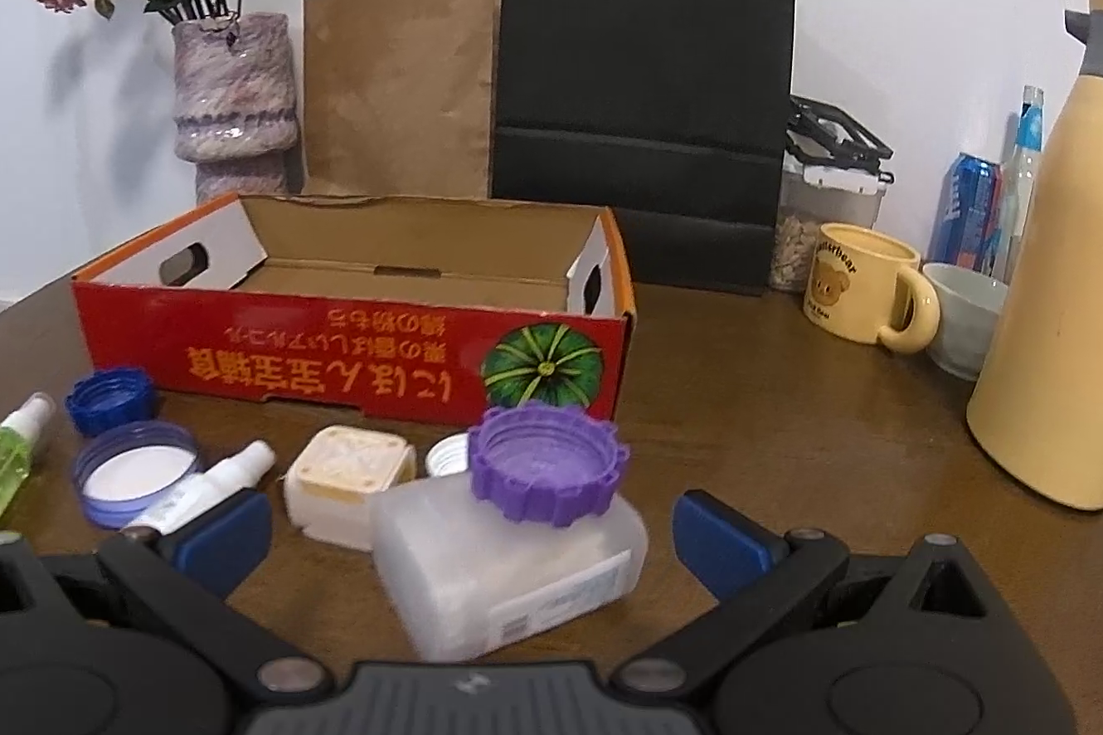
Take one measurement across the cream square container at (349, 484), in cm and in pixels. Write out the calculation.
True span ≈ 5.4 cm
Opposite edges: (311, 539), (375, 430)
Apparent span = √((375 − 311)² + (539 − 430)²) = 126 px
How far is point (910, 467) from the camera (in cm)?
28.8
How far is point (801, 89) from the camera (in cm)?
53.4
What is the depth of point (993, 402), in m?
0.29
